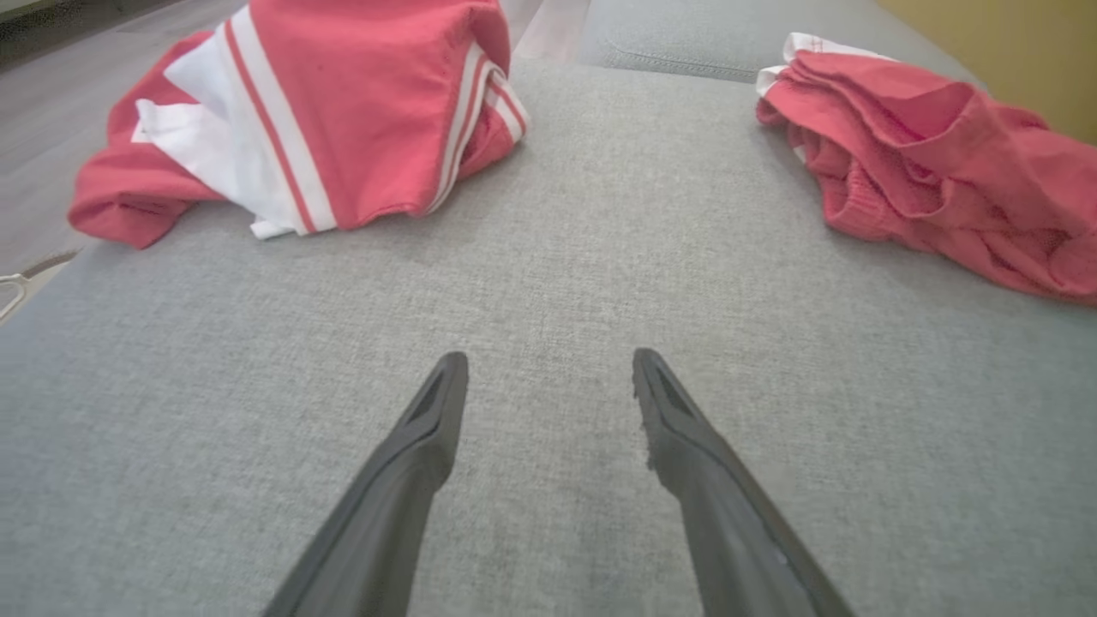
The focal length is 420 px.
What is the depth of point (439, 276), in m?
0.171
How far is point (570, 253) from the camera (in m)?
0.180
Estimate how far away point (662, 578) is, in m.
0.114
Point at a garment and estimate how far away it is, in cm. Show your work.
Pixel: (934, 171)
Edges: (910, 246), (964, 82)
Span in pixels = √((964 - 910)² + (246 - 82)²) = 173 px
Real span ≈ 6.5 cm
Distance from the camera = focal length · real span / span in pixels = 420 · 6.5 / 173 = 15.8 cm
